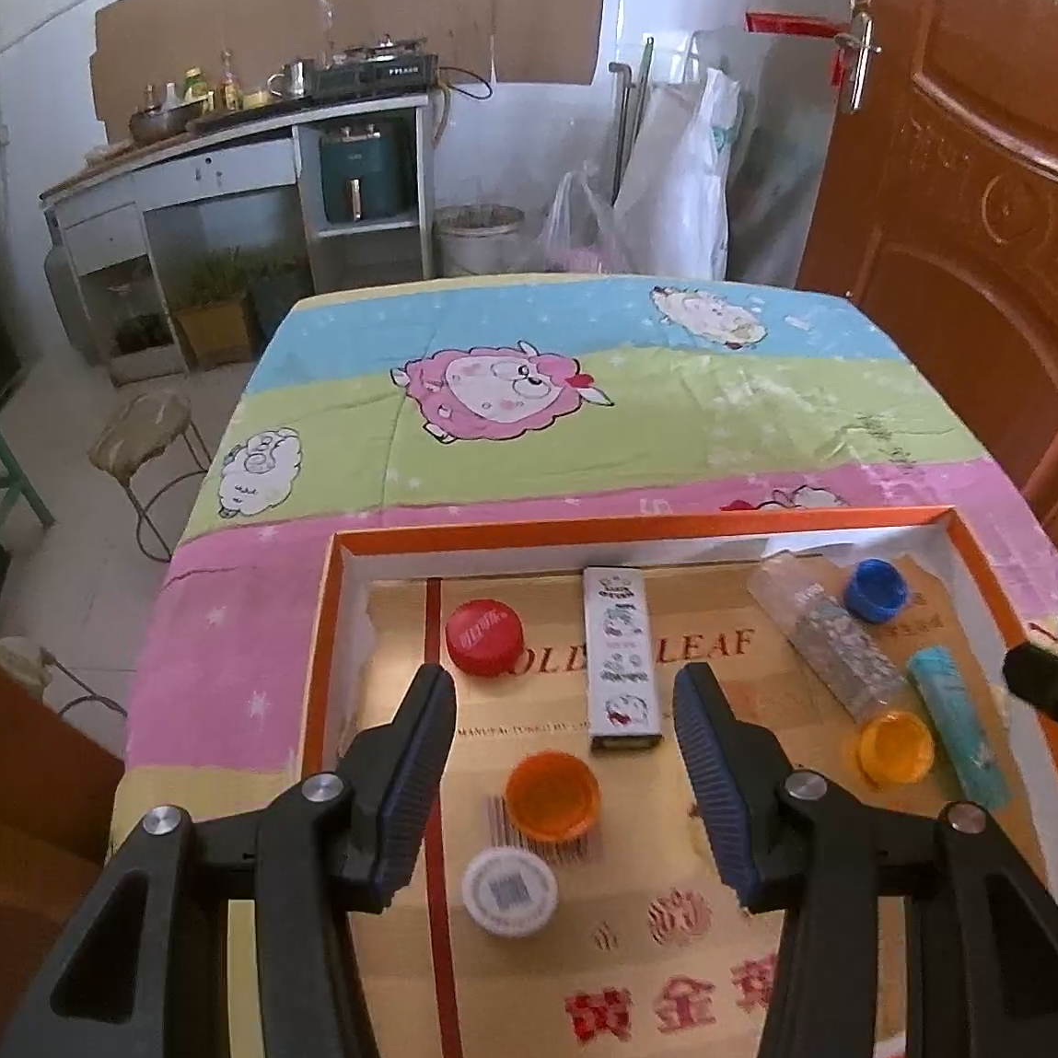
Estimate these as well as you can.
Do you know how wide the red cap at <483, 629> is? Answer in a sentence.
From the image, the width of the red cap at <483, 629> is estimated at 3 centimeters.
Out of the white cap at <509, 891> and the orange-rimmed box, which is closer in? Answer in a sentence.
In the depth comparison of the white cap at <509, 891> and the orange-rimmed box, the closer one is the white cap.
